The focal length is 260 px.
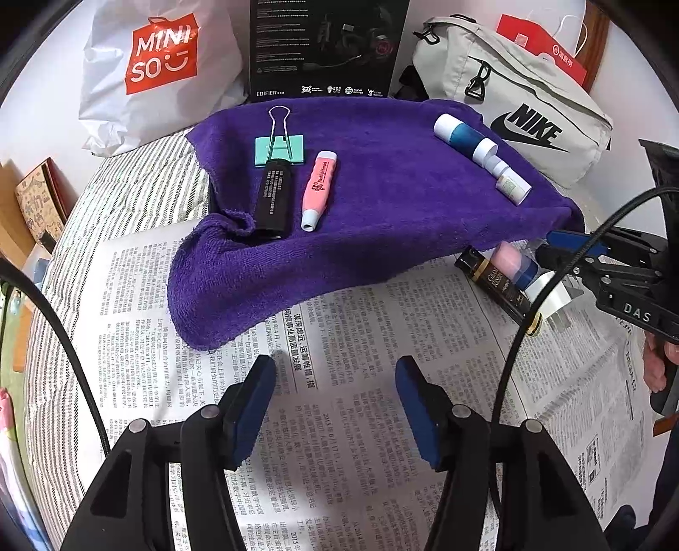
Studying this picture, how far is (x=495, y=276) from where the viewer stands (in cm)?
15.2

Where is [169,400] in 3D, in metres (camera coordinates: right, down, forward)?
(-0.084, 0.054, 0.105)

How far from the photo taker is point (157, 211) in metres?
0.171

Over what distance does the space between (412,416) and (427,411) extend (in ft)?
0.047

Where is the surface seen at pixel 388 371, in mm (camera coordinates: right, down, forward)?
(27, 39, 127)

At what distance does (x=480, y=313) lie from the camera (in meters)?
0.149

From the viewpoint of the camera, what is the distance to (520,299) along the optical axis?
146 mm

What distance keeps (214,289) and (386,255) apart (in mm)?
89

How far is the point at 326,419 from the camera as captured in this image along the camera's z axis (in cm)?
11.1

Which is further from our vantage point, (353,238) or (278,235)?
(278,235)

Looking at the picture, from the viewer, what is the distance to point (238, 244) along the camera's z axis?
0.384 ft

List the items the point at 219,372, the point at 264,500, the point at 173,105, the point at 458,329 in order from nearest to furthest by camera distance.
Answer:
the point at 264,500, the point at 219,372, the point at 458,329, the point at 173,105

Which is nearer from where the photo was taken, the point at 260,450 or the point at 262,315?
the point at 260,450

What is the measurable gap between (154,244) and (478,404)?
22.9cm

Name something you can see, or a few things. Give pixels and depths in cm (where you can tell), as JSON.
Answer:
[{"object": "grey Nike pouch", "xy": [518, 106], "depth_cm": 22.7}, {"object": "white Miniso bag", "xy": [157, 72]}, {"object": "black Edifier box", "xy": [325, 47]}]

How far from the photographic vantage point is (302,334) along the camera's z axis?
0.437 ft

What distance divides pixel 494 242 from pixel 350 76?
0.312 metres

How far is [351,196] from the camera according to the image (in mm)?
182
